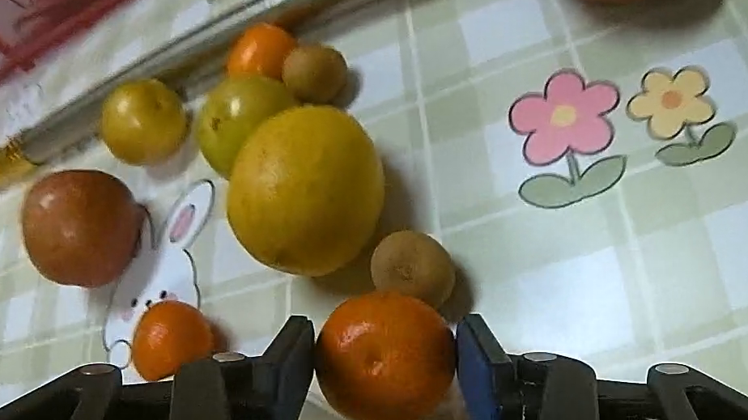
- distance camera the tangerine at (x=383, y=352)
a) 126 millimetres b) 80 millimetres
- a) 126 millimetres
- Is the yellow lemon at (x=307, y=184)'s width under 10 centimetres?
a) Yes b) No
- a) Yes
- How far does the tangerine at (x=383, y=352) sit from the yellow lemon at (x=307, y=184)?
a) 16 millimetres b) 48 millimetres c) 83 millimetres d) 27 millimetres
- c) 83 millimetres
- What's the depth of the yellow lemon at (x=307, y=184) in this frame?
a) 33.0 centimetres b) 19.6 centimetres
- b) 19.6 centimetres
